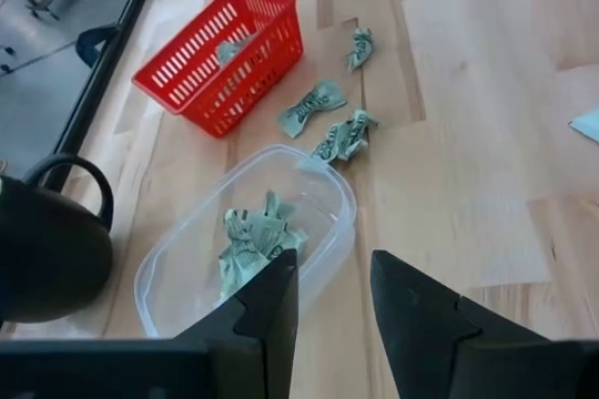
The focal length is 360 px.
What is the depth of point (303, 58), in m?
0.358
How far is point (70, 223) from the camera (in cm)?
27.7
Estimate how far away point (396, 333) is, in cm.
8.4
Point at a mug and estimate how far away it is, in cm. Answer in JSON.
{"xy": [27, 242], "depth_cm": 24.4}
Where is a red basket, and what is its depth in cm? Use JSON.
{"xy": [212, 93], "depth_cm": 30.3}
